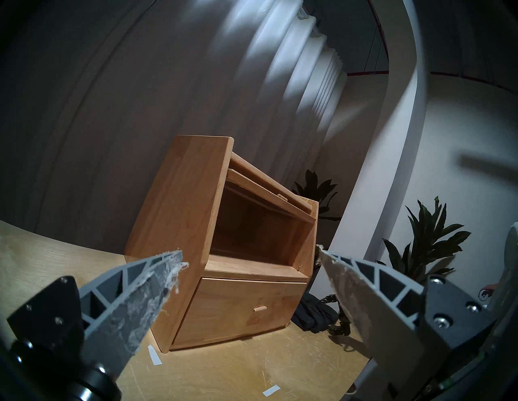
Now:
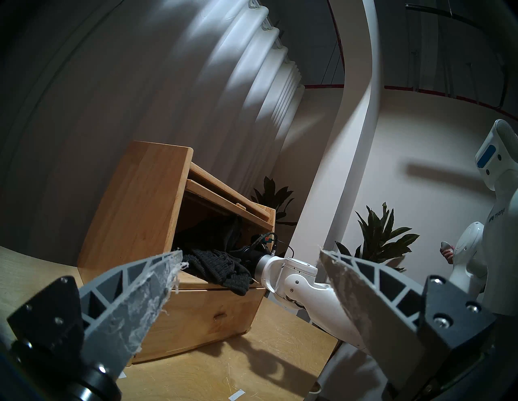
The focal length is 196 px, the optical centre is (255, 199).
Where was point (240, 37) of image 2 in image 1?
[277, 27]
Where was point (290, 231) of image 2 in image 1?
[333, 226]
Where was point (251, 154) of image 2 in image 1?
[292, 146]
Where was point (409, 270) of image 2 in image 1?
[458, 271]
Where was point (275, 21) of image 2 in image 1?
[311, 9]
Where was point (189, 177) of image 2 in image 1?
[231, 167]
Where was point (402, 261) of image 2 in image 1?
[452, 261]
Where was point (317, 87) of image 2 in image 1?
[360, 74]
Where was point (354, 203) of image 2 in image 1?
[404, 197]
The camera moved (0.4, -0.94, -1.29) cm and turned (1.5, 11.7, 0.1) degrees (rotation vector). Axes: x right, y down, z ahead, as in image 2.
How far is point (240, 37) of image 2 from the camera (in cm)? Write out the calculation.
In image 1: (277, 27)
Lens distortion: too large to triangulate
Depth by eye ≈ 138.3 cm
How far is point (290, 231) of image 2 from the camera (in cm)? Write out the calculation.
In image 1: (333, 226)
Lens distortion: small
With the camera's turn undone = (333, 226) rotated by (-1.5, -11.7, -0.1) degrees = (290, 229)
Parallax in y = 229 - 231 = -2 px, too small to triangulate
Depth by eye ≈ 181.0 cm
